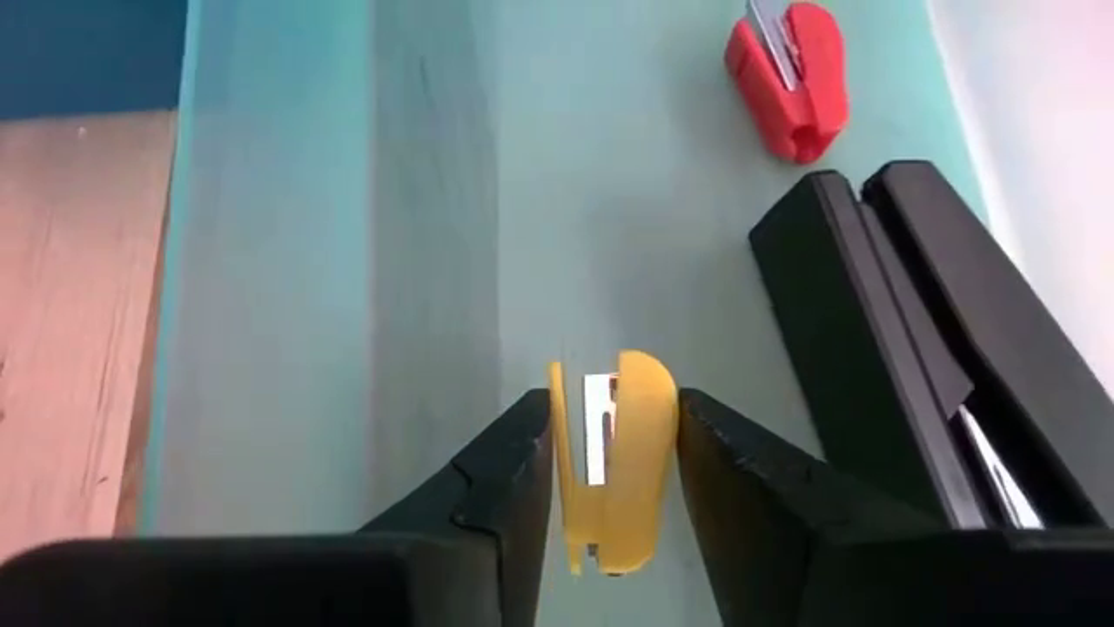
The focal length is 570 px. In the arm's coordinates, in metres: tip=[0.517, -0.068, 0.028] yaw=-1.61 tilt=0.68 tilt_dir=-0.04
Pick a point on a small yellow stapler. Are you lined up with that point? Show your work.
Small yellow stapler: at (613, 457)
Where the gripper would land if lowered vertically: (618, 410)
Offset right in the picture ≈ -0.003 m
Offset up in the picture ≈ -0.010 m
Picture right, in the arm's axes = (cos(yaw), sin(yaw)) = (cos(-1.61), sin(-1.61)) = (-0.039, -0.999)
Picture up, in the arm's axes = (-sin(yaw), cos(yaw)) = (0.999, -0.039)
Move = offset right · picture right + offset up · picture up = -0.003 · (-0.039, -0.999) + (-0.010) · (0.999, -0.039) = (-0.010, 0.003) m
Target = tip + move = (0.517, -0.068) + (-0.010, 0.003) = (0.507, -0.065) m
Distance to move = √((-0.010)² + 0.003²) = 0.010 m
Lined up (within 0.02 m)? 0.010 < 0.02, so yes
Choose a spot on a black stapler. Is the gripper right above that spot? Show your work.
Black stapler: at (923, 331)
Where the gripper would land if lowered vertically: (618, 410)
Offset right in the picture ≈ 0.064 m
Offset up in the picture ≈ 0.017 m
Picture right, in the arm's axes = (cos(yaw), sin(yaw)) = (cos(-1.61), sin(-1.61)) = (-0.039, -0.999)
Picture up, in the arm's axes = (-sin(yaw), cos(yaw)) = (0.999, -0.039)
Move = offset right · picture right + offset up · picture up = 0.064 · (-0.039, -0.999) + 0.017 · (0.999, -0.039) = (0.014, -0.065) m
Target = tip + move = (0.517, -0.068) + (0.014, -0.065) = (0.531, -0.133) m
Distance to move = √(0.014² + (-0.065)²) = 0.066 m
Lined up (within 0.02 m)? 0.066 ≥ 0.02, so no
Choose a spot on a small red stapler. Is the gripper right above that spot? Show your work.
Small red stapler: at (787, 72)
Where the gripper would land if lowered vertically: (618, 410)
Offset right in the picture ≈ 0.047 m
Offset up in the picture ≈ 0.091 m
Picture right, in the arm's axes = (cos(yaw), sin(yaw)) = (cos(-1.61), sin(-1.61)) = (-0.039, -0.999)
Picture up, in the arm's axes = (-sin(yaw), cos(yaw)) = (0.999, -0.039)
Move = offset right · picture right + offset up · picture up = 0.047 · (-0.039, -0.999) + 0.091 · (0.999, -0.039) = (0.089, -0.051) m
Target = tip + move = (0.517, -0.068) + (0.089, -0.051) = (0.606, -0.119) m
Distance to move = √(0.089² + (-0.051)²) = 0.103 m
Lined up (within 0.02 m)? 0.103 ≥ 0.02, so no
